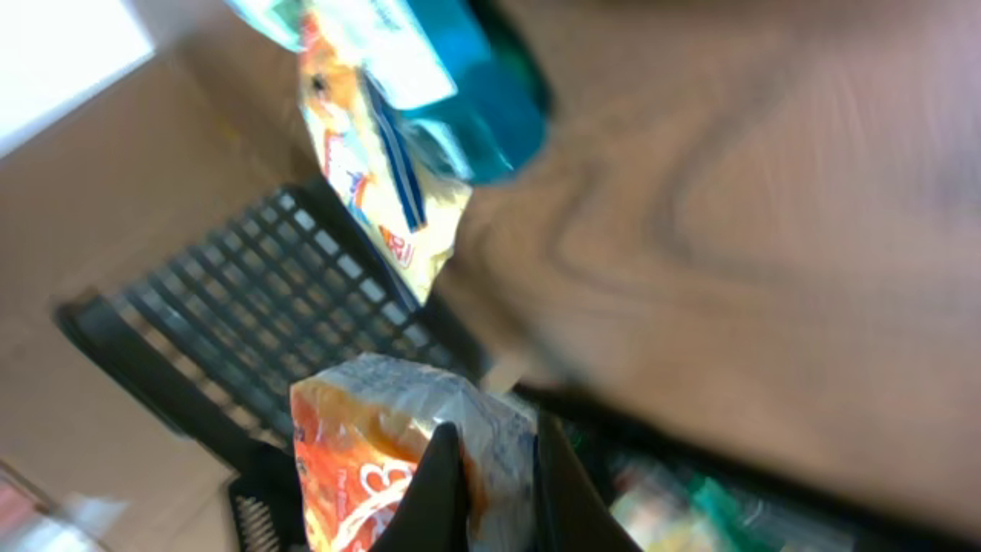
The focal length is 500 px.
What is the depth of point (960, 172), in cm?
10.4
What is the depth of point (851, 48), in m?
0.102
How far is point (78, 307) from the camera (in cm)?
45.4
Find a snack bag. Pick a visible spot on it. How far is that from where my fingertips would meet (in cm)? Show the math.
Where the fingertips would meet: at (485, 456), depth ~ 9.5 cm
Snack bag: at (406, 204), depth ~ 23.0 cm
Forward = object depth - fingertip depth = 23.0 - 9.5 = 13.5 cm
Right of the fingertips ~ -3.6 cm
Down from the fingertips ~ -6.7 cm
Straight-line distance = sqrt(forward**2 + right**2 + down**2) = sqrt(13.5**2 + (-3.6)**2 + (-6.7)**2) = 15.5 cm
